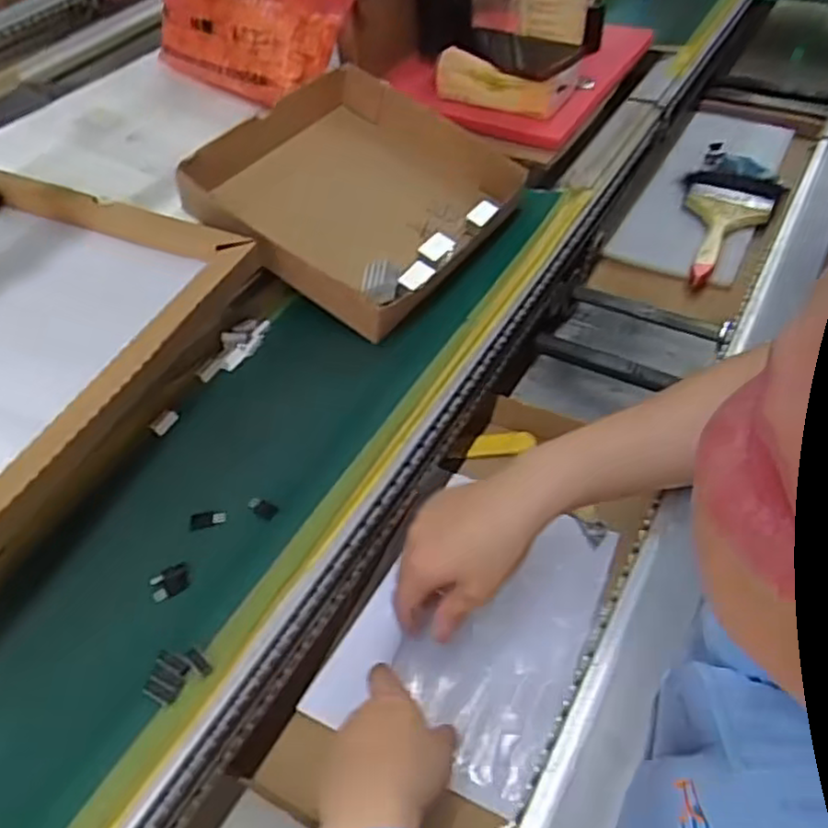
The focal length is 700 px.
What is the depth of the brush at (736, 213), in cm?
80.1
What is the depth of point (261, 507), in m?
0.46
